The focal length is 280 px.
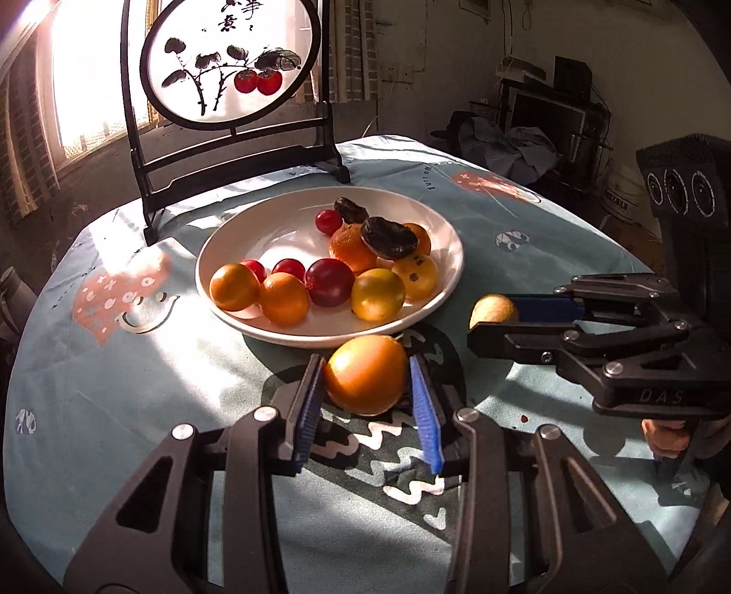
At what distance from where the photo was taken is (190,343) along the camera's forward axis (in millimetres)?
201

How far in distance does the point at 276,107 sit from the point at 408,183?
0.849 feet

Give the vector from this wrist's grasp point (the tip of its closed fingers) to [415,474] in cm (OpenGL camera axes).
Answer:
(2.9, -7.4, -0.7)

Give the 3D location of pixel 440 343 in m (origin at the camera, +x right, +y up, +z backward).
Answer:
(0.058, -0.042, -0.209)

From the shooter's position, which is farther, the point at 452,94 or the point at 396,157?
the point at 452,94

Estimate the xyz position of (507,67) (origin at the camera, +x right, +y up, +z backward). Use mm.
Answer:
(726, 1137, -959)

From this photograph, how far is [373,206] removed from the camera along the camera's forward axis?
350mm

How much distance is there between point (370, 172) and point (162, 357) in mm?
444

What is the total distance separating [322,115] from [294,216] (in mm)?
250

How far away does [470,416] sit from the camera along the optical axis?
0.246 ft

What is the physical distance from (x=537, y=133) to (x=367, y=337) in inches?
56.50

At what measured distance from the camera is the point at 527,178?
866mm

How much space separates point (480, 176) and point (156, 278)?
54.7 centimetres

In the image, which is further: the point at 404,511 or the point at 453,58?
the point at 453,58

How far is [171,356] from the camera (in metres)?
0.188

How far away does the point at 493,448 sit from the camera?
61mm

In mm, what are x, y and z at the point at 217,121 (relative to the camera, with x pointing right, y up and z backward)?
(-243, 276, -353)

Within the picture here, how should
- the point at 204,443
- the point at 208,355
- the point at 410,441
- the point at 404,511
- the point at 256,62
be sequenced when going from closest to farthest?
the point at 204,443
the point at 404,511
the point at 410,441
the point at 208,355
the point at 256,62

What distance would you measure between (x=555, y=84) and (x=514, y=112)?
0.330 metres

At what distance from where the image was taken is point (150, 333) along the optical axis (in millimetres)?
203

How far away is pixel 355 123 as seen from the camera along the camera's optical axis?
102.9 cm

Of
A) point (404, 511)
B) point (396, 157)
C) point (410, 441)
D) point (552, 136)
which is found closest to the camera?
point (404, 511)

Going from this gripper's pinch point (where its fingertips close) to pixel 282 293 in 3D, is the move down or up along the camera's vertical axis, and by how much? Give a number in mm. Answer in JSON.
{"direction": "up", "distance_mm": 32}

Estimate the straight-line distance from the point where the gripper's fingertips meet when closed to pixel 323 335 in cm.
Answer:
8.0

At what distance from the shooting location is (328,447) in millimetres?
150

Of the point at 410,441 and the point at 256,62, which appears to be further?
the point at 256,62

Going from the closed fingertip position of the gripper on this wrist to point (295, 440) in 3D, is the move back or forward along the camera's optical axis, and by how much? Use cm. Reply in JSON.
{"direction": "back", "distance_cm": 5.9}
